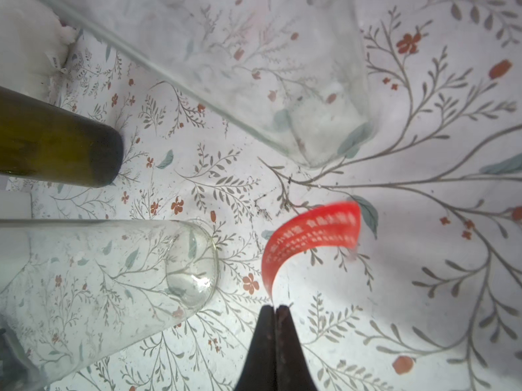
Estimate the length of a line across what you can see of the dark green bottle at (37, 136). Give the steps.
Physical span ~ 7.3 cm
Opposite edges: (29, 177), (44, 102)
Span in pixels = sqrt((44 - 29)**2 + (177 - 102)**2) = 76 px
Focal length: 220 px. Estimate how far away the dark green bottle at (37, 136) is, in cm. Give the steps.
Distance = focal length * physical span / span in pixels = 220 * 7.3 / 76 = 21.1 cm
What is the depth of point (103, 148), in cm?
26.3
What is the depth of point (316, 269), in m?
0.147
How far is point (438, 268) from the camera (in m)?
0.117
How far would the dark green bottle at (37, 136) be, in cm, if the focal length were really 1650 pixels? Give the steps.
Distance = focal length * physical span / span in pixels = 1650 * 7.3 / 76 = 158.5 cm
